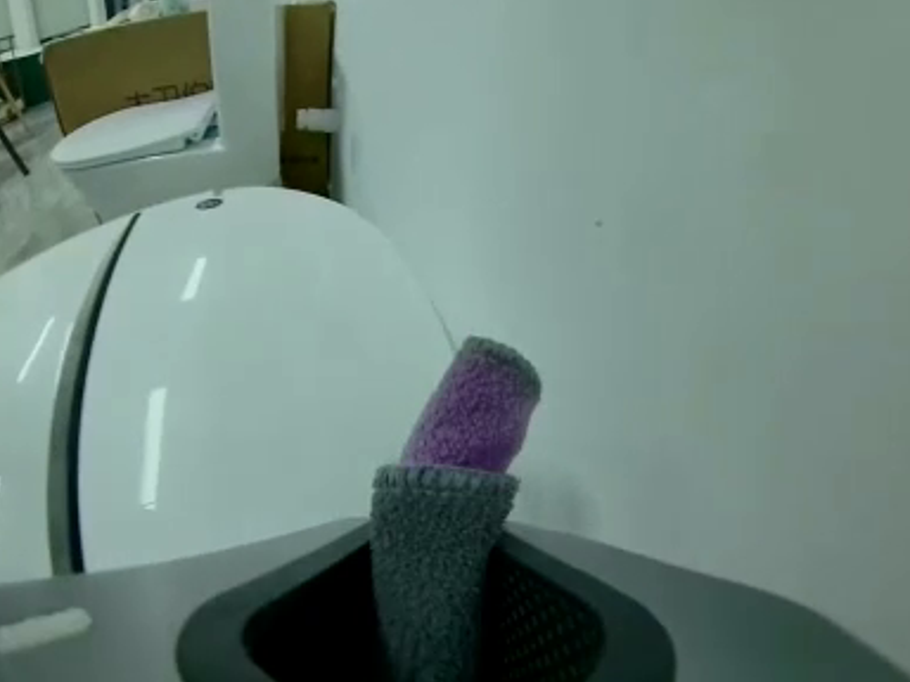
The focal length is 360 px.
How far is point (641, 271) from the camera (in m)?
0.099
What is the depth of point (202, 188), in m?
0.685
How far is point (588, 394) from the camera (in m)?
0.127
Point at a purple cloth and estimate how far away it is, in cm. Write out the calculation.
Location: (477, 399)
Opposite edges: (433, 395), (522, 440)
Size in the image = sqrt((522 - 433)**2 + (440 - 395)**2) = 100 px
Real size ~ 2.7 cm
Distance = focal length * real size / size in the image = 360 * 2.7 / 100 = 9.7 cm
